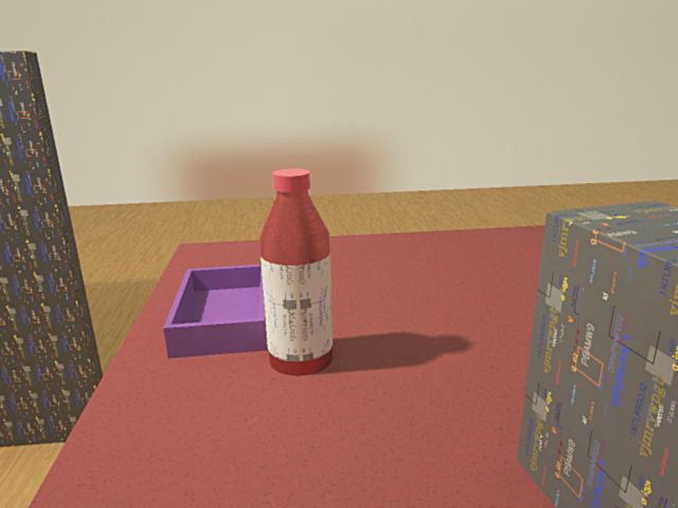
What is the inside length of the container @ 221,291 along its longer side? 0.135 m
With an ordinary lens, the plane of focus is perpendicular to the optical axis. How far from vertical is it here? 20 degrees
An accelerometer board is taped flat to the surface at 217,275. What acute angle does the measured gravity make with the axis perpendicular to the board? 90 degrees
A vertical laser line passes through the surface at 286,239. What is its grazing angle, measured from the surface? 25 degrees
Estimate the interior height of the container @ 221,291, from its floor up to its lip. 0.026 m
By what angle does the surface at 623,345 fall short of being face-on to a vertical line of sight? 90 degrees
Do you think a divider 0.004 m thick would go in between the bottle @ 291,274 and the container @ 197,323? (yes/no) yes
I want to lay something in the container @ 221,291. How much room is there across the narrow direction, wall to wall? 0.081 m
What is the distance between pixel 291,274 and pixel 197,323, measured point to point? 0.121 m
